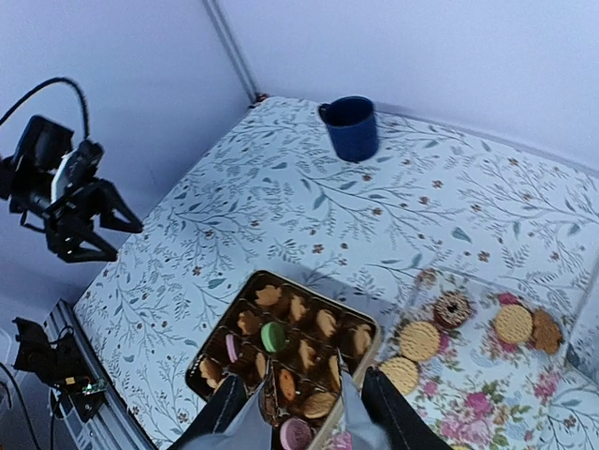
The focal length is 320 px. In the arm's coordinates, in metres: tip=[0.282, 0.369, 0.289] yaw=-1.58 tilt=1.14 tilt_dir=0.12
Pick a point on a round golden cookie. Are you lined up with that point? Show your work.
Round golden cookie: at (418, 337)
Where the gripper would land if lowered straight down: (374, 422)
Error right in the image ≈ 0.062 m
Error up in the image ≈ 0.089 m
Image right, in the arm's axes = (cos(yaw), sin(yaw)) = (cos(-1.58), sin(-1.58)) = (-0.009, -1.000)
Image up, in the arm's axes = (-sin(yaw), cos(yaw)) = (1.000, -0.009)
Move = error right × image right + error up × image up = 0.062 × (-0.009, -1.000) + 0.089 × (1.000, -0.009) = (0.088, -0.063) m
Target = tip + move = (0.282, 0.369) + (0.088, -0.063) = (0.370, 0.306) m
Length of the move = √(0.088² + (-0.063)²) = 0.108 m
Lined up (within 0.02 m)? 0.108 ≥ 0.02, so no
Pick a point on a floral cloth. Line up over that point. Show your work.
Floral cloth: at (447, 197)
Where the gripper would land if lowered straight down: (374, 422)
Error right in the image ≈ 0.153 m
Error up in the image ≈ 0.289 m
Image right, in the arm's axes = (cos(yaw), sin(yaw)) = (cos(-1.58), sin(-1.58)) = (-0.009, -1.000)
Image up, in the arm's axes = (-sin(yaw), cos(yaw)) = (1.000, -0.009)
Move = error right × image right + error up × image up = 0.153 × (-0.009, -1.000) + 0.289 × (1.000, -0.009) = (0.288, -0.156) m
Target = tip + move = (0.282, 0.369) + (0.288, -0.156) = (0.570, 0.213) m
Length of the move = √(0.288² + (-0.156)²) = 0.328 m
Lined up before the move (within 0.02 m)? 0.328 ≥ 0.02, so no
